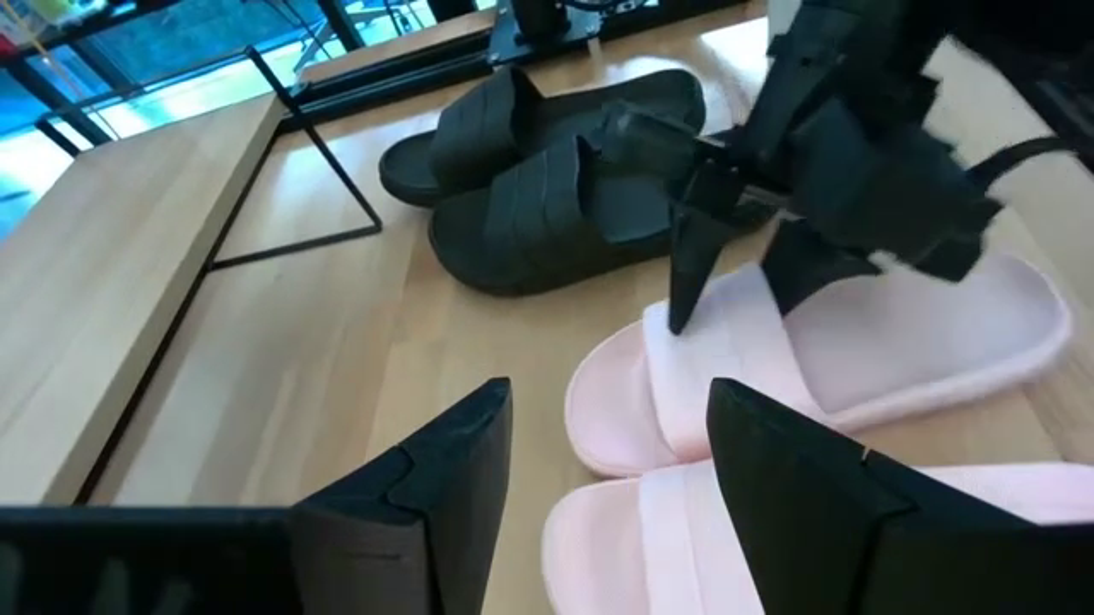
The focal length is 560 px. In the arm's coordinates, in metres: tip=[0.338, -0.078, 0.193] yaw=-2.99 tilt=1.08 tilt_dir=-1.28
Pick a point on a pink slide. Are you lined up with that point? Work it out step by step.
Pink slide: at (901, 342)
Going straight down, the gripper lands at: (676, 600)
Error right in the image ≈ 0.139 m
Error up in the image ≈ 0.128 m
Image right, in the arm's axes = (cos(yaw), sin(yaw)) = (cos(-2.99), sin(-2.99)) = (-0.989, -0.151)
Image up, in the arm's axes = (-sin(yaw), cos(yaw)) = (0.151, -0.989)
Move = error right × image right + error up × image up = 0.139 × (-0.989, -0.151) + 0.128 × (0.151, -0.989) = (-0.118, -0.148) m
Goal = tip + move = (0.338, -0.078) + (-0.118, -0.148) = (0.220, -0.226) m
Length of the move = √((-0.118)² + (-0.148)²) = 0.189 m
Lined up (within 0.02 m)? 0.189 ≥ 0.02, so no
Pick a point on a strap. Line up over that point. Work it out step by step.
Strap: at (484, 122)
Going straight down, the gripper lands at: (676, 600)
Error right in the image ≈ -0.097 m
Error up in the image ≈ 0.349 m
Image right, in the arm's axes = (cos(yaw), sin(yaw)) = (cos(-2.99), sin(-2.99)) = (-0.989, -0.151)
Image up, in the arm's axes = (-sin(yaw), cos(yaw)) = (0.151, -0.989)
Move = error right × image right + error up × image up = -0.097 × (-0.989, -0.151) + 0.349 × (0.151, -0.989) = (0.149, -0.331) m
Goal = tip + move = (0.338, -0.078) + (0.149, -0.331) = (0.487, -0.409) m
Length of the move = √(0.149² + (-0.331)²) = 0.363 m
Lined up before the move (within 0.02 m)? 0.363 ≥ 0.02, so no
